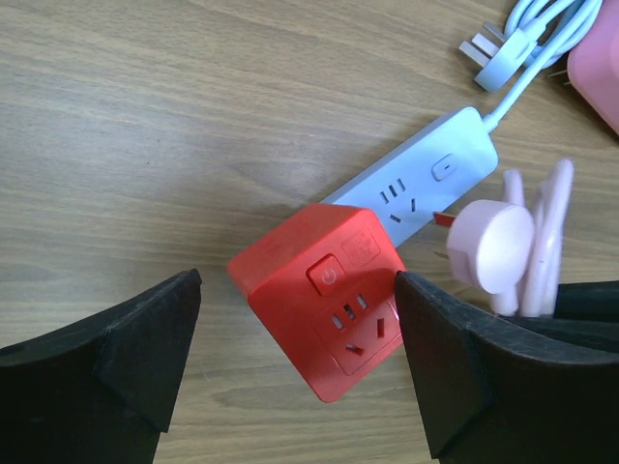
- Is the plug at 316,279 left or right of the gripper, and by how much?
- 0.7 cm to the right.
